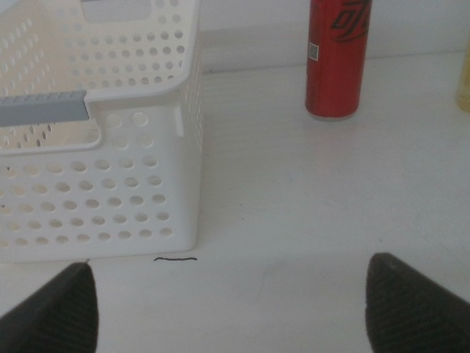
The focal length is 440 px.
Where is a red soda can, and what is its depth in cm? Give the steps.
Location: (340, 16)
Edge pixels: (308, 57), (364, 61)
Size in pixels = √((364 − 308)² + (61 − 57)²) = 56 px
Physical size ≈ 5.3 cm
Distance = focal length × physical size ÷ size in pixels = 440 × 5.3 ÷ 56 = 41.6 cm
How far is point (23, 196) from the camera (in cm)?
29.1
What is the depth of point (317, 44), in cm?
41.8
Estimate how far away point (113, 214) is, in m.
0.30
